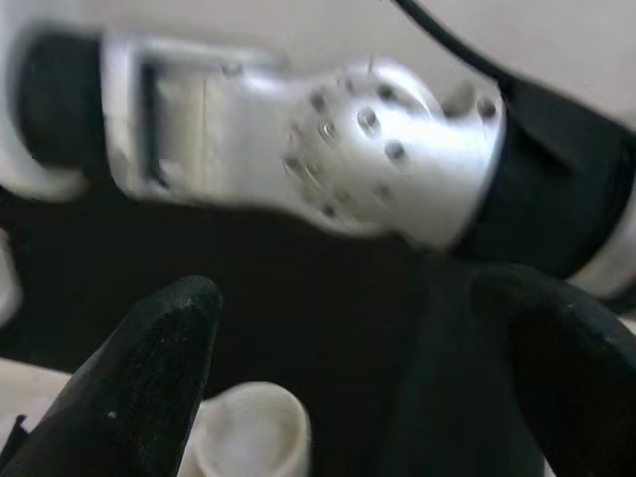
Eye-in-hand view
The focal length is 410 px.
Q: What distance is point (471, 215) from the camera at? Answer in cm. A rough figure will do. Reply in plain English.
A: I'd estimate 12 cm.
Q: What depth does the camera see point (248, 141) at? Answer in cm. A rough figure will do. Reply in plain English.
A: Approximately 12 cm.
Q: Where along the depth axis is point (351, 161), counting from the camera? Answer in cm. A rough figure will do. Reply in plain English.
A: About 12 cm.
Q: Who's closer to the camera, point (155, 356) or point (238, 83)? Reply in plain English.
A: Point (155, 356), by the look of it.
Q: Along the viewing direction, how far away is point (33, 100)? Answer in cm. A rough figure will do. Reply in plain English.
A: Somewhere near 12 cm.
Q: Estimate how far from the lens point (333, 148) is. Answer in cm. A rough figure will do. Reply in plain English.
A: Depth: 12 cm.
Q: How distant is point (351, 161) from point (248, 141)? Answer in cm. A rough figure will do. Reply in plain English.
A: It comes to 3 cm.
